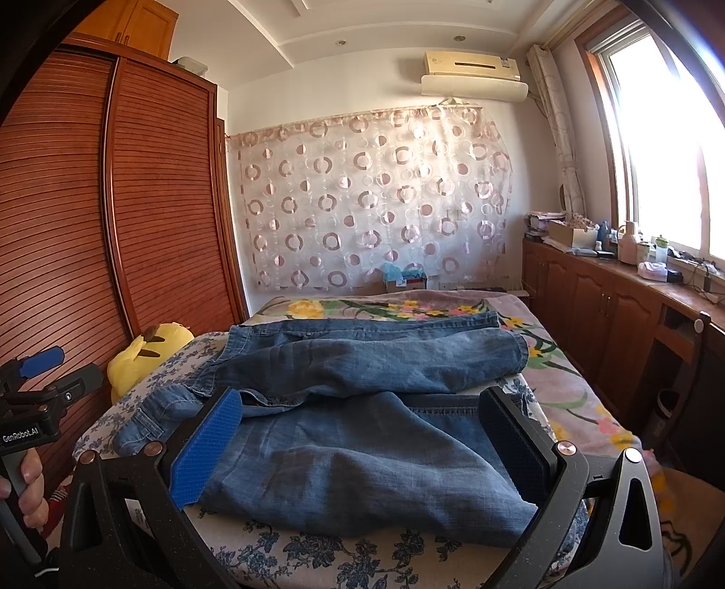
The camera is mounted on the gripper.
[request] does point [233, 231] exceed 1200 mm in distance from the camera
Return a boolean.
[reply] true
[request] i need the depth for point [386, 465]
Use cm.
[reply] Maybe 15 cm.
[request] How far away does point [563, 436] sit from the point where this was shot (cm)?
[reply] 41 cm, roughly.
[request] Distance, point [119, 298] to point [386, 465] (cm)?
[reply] About 95 cm apart.
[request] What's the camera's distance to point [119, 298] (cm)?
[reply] The camera is 65 cm from point [119, 298].
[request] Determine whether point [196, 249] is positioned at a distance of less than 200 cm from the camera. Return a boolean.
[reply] true
